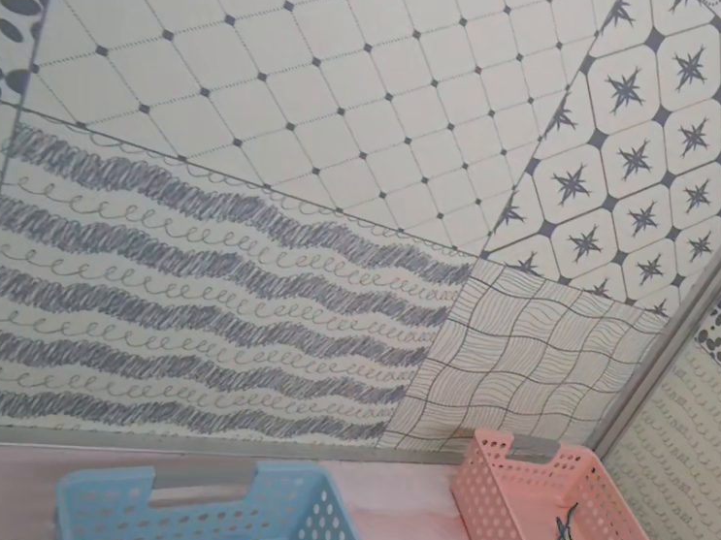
Work out how far the point at x=630, y=423 is from the camera's viewpoint. In cm, please. Answer: 96.3 cm
Which sits in front relative to the camera, the point at x=252, y=354 or the point at x=161, y=181? Answer: the point at x=161, y=181
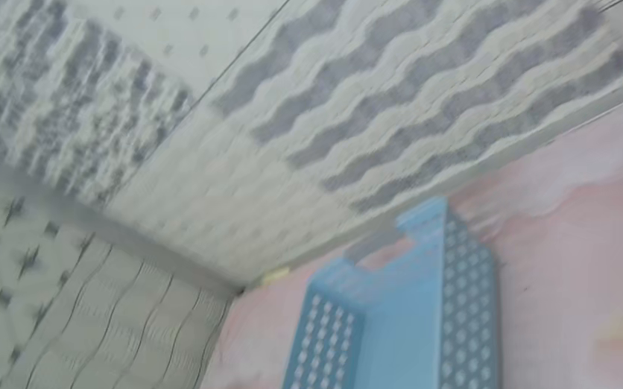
Work out how far the point at x=389, y=118 is from the camera's viewpoint. In cm, please. Answer: 56.3 cm
Which sits in front relative to the camera, the point at x=150, y=62 or the point at x=454, y=252? Answer: the point at x=454, y=252
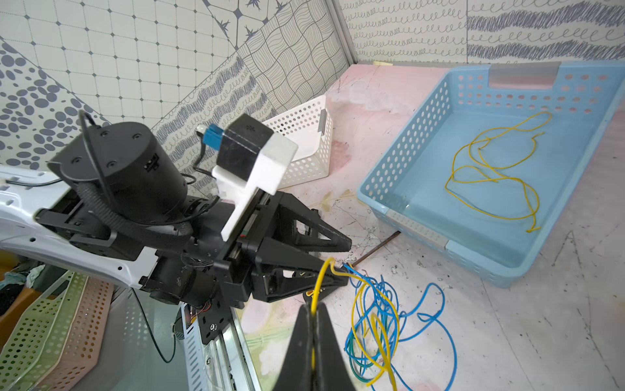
Work out how far the point at x=155, y=375 is from the camera's viewpoint. In cm, please. Answer: 44.5 cm
Which sits in front relative to the camera, the point at x=487, y=264 or the point at x=474, y=46? Answer: the point at x=487, y=264
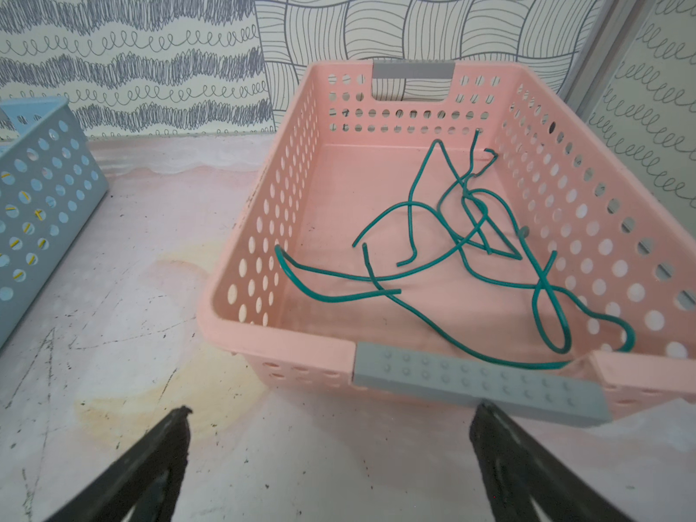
Work out how far the point at x=69, y=440 is from the camera's viewpoint. In cm, please. Answer: 15.3 cm
Which sits in front relative to the camera, the point at x=459, y=489 or the point at x=124, y=267? Answer: the point at x=459, y=489
